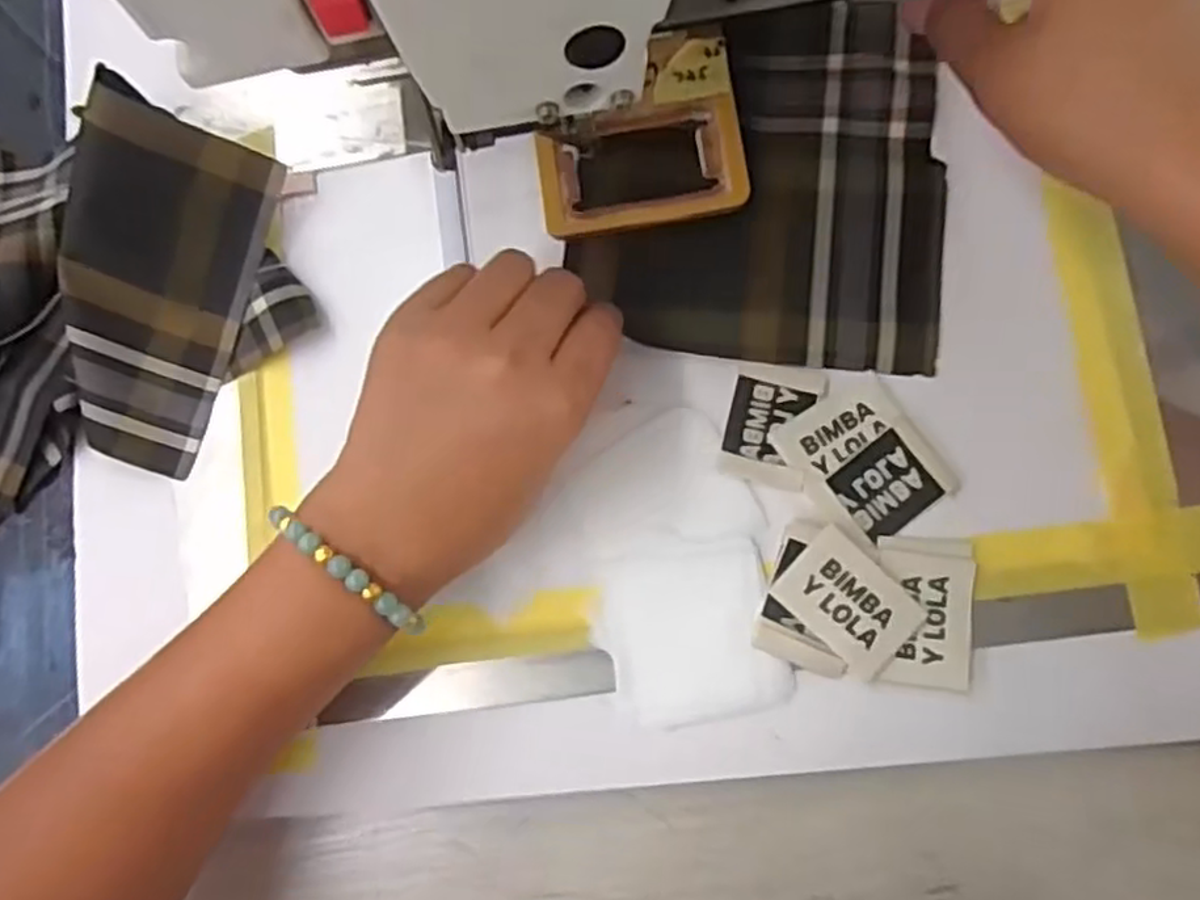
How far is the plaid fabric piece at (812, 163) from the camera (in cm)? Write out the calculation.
Edges: (563, 245), (942, 245)
Physical span ≈ 15.5 cm
Span in pixels = 942 − 563 = 379 px
Focal length ≈ 840 px
Depth = focal length × physical span / span in pixels = 840 × 15.5 / 379 = 34.4 cm
